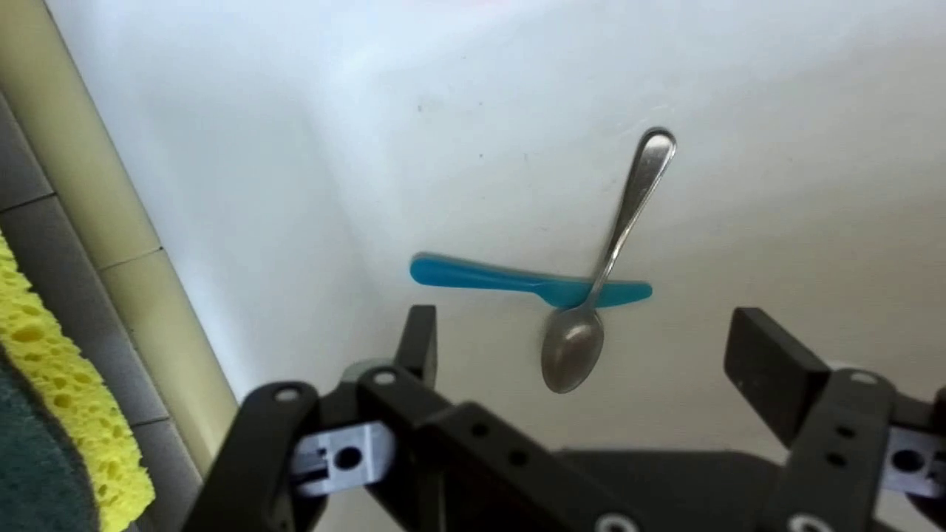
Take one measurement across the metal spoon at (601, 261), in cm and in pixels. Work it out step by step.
Real span ≈ 19.7 cm
Edge pixels: (554, 391), (651, 129)
Apparent span = √((651 − 554)² + (391 − 129)²) = 279 px
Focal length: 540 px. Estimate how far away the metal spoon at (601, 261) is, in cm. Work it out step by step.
Depth = focal length × real span ÷ apparent span = 540 × 19.7 ÷ 279 = 38.1 cm
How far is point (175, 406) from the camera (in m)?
0.255
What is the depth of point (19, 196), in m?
0.227
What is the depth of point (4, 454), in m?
0.172
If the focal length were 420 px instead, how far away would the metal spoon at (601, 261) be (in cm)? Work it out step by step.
Depth = focal length × real span ÷ apparent span = 420 × 19.7 ÷ 279 = 29.7 cm
